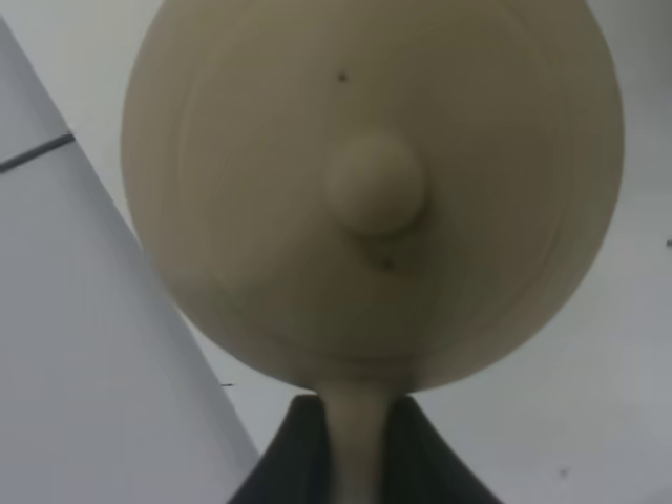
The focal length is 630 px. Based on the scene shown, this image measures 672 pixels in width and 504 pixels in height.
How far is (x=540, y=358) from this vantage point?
270 millimetres

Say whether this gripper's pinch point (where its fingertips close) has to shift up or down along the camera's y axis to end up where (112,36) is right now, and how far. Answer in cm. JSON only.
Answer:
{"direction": "up", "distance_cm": 11.8}

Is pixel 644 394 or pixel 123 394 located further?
pixel 123 394

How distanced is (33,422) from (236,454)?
0.356 feet

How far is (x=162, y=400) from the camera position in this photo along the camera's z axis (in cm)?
34.8

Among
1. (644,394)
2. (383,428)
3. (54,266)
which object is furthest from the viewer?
(54,266)

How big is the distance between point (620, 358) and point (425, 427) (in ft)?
0.57

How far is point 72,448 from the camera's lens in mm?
329

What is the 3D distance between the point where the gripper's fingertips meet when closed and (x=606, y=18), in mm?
135

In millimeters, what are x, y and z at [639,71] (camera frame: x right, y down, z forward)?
(87, -54, 187)

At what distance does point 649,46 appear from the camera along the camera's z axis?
0.18 metres

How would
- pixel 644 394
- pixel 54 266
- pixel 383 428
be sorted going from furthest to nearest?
pixel 54 266, pixel 644 394, pixel 383 428

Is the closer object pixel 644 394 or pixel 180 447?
pixel 644 394

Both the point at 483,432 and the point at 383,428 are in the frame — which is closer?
the point at 383,428

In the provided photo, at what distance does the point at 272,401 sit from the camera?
34.0 centimetres

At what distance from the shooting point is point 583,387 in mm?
268

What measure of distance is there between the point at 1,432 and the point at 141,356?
0.242 ft

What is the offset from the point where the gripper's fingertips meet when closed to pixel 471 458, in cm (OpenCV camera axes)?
(6.4, 7.4, 20.5)

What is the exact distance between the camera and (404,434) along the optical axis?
0.10 meters

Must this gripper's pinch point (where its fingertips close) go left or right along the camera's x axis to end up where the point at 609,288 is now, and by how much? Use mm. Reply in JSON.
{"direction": "right", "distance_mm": 94}

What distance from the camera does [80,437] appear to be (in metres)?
0.33

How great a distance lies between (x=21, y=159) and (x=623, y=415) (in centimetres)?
29.2

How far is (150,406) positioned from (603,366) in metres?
0.23

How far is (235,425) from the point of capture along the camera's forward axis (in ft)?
1.18

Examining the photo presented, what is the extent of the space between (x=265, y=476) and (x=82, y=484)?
284 mm

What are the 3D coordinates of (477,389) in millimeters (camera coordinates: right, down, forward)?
(63, 62, 298)

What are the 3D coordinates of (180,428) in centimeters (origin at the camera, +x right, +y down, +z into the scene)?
(-8.9, 9.5, 35.2)
